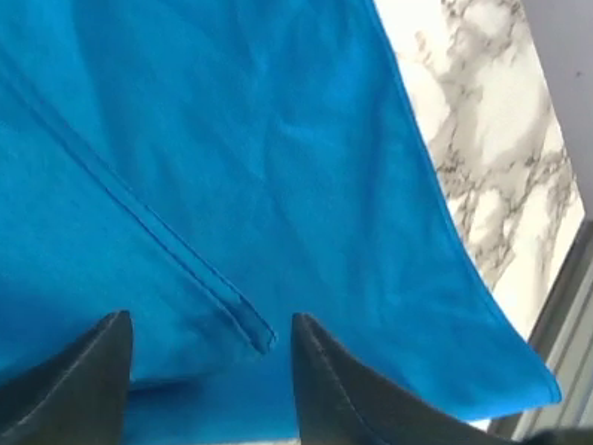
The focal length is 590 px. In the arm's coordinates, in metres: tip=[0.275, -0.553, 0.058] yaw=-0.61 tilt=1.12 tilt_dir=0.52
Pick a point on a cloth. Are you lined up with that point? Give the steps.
Cloth: at (49, 109)
Where the gripper would land if lowered straight down: (144, 323)
Gap right in the picture ~ -0.031 m
Gap up in the picture ~ 0.058 m
Picture right, in the arm's axes = (cos(yaw), sin(yaw)) = (cos(-0.61), sin(-0.61)) = (0.820, -0.573)
Picture up, in the arm's axes = (-sin(yaw), cos(yaw)) = (0.573, 0.820)
Move = gap right * picture right + gap up * picture up = -0.031 * (0.820, -0.573) + 0.058 * (0.573, 0.820) = (0.008, 0.065) m
Target = tip + move = (0.275, -0.553) + (0.008, 0.065) = (0.283, -0.488) m
Length of the move = sqrt(0.008**2 + 0.065**2) = 0.065 m
Lined up (within 0.02 m)? 0.065 >= 0.02, so no
